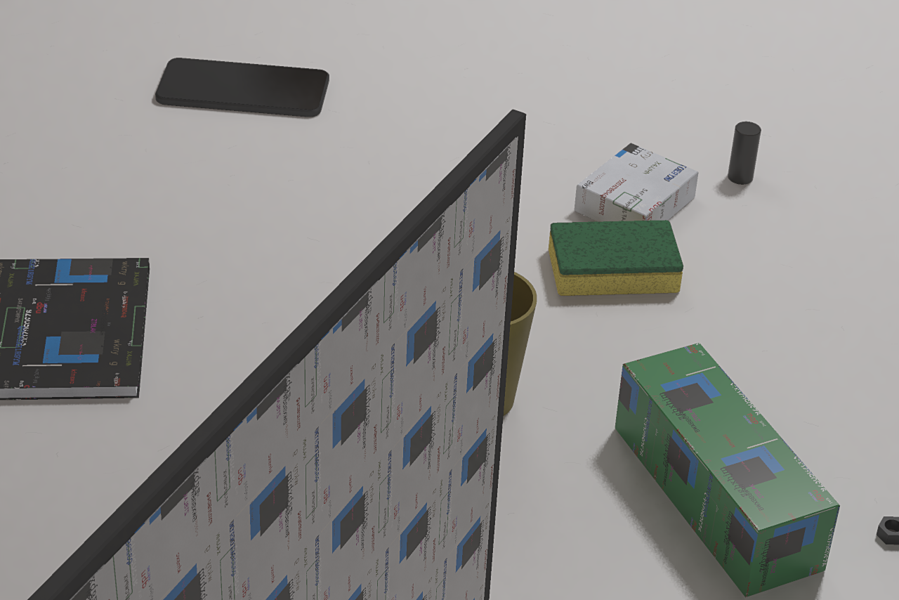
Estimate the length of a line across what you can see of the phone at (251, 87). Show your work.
True span ≈ 16.0 cm
Edge pixels: (160, 80), (325, 94)
Apparent span = √((325 - 160)² + (94 - 80)²) = 166 px
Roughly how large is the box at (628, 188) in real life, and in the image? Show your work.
True span ≈ 8.4 cm
Edge pixels: (592, 172), (679, 210)
Apparent span = √((679 - 592)² + (210 - 172)²) = 95 px
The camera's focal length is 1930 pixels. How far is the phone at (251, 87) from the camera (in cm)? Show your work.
Distance from the camera = focal length × true span / apparent span = 1930 × 16.0 / 166 = 186.0 cm
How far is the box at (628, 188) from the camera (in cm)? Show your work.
Distance from the camera = focal length × true span / apparent span = 1930 × 8.4 / 95 = 170.7 cm
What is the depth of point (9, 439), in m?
1.472
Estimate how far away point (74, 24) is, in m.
1.956
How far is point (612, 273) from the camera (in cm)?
162.6
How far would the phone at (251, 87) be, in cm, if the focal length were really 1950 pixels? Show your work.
Distance from the camera = focal length × true span / apparent span = 1950 × 16.0 / 166 = 188.0 cm
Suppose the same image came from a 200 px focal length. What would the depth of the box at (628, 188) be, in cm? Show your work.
Distance from the camera = focal length × true span / apparent span = 200 × 8.4 / 95 = 17.7 cm
